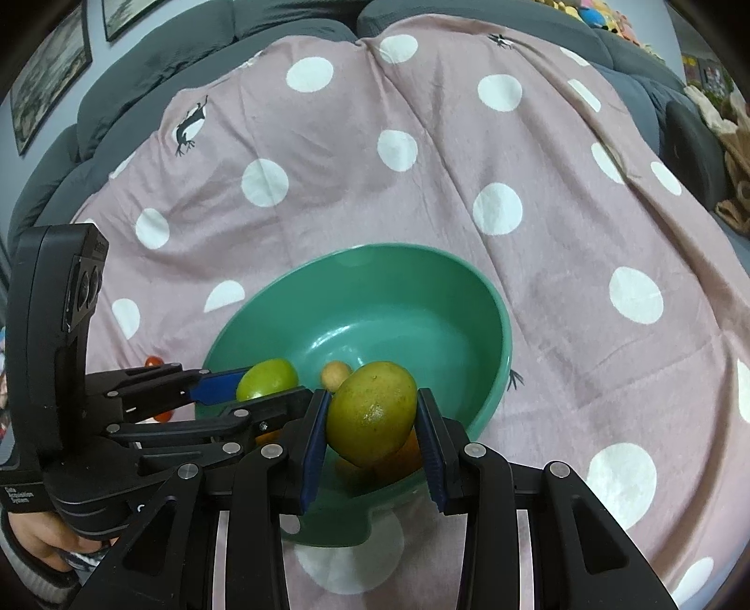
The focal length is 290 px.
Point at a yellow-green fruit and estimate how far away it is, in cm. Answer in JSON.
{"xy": [373, 407], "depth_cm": 9.8}
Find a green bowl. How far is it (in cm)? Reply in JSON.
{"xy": [417, 308], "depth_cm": 24.9}
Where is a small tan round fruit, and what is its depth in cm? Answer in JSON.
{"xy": [334, 373], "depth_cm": 22.3}
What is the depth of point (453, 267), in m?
0.20
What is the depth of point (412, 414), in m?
0.10
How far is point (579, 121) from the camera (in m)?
0.25
